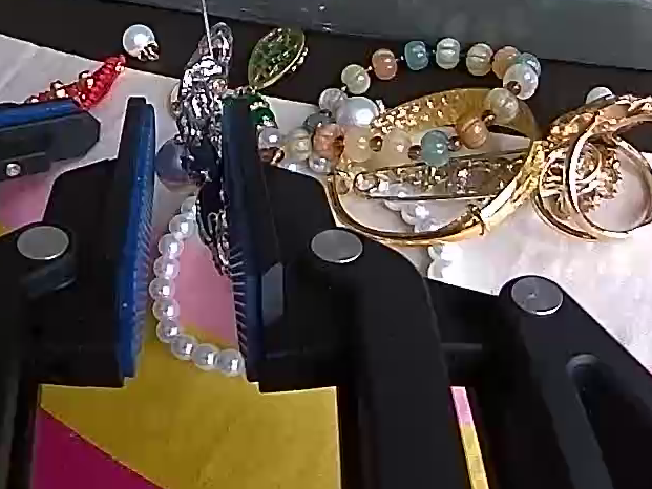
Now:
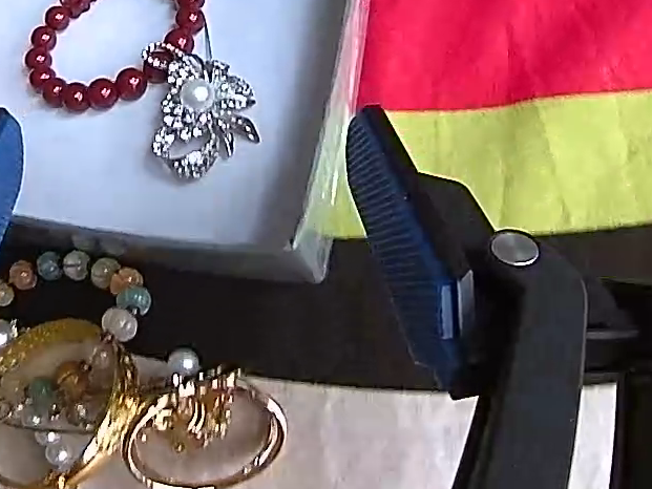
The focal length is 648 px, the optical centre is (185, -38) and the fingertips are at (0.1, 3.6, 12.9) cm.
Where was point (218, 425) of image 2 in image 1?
[613, 185]
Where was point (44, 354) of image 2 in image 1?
[426, 122]
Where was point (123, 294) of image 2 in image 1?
[510, 71]
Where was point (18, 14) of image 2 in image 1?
out of view
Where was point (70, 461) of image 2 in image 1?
[441, 221]
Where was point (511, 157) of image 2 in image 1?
out of view
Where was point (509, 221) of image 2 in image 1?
out of view
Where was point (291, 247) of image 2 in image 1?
out of view
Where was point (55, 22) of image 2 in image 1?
out of view
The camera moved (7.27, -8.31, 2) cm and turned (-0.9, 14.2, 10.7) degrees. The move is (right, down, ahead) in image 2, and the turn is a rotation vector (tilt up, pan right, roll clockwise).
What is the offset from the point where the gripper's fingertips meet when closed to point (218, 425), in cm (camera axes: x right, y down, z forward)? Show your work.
In image 1: (613, 185)
Lens distortion: too large to triangulate
Depth ≈ 13.7 cm
Right of the camera ≈ 0.9 cm
Down from the camera ≈ 12.0 cm
From the fingertips = (right, down, depth) − fingertips = (0.9, 12.0, 13.7) − (0.1, 3.6, 12.9) = (0.8, 8.4, 0.8) cm
Would the fingertips close on that exact spot? no
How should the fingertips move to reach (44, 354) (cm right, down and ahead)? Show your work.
In image 1: (426, 122)
Lens distortion: too large to triangulate
Depth ≈ 16.3 cm
Right of the camera ≈ -4.2 cm
Down from the camera ≈ 11.6 cm
From the fingertips = (right, down, depth) − fingertips = (-4.2, 11.6, 16.3) − (0.1, 3.6, 12.9) = (-4.3, 8.0, 3.4) cm
Would the fingertips close on that exact spot? no
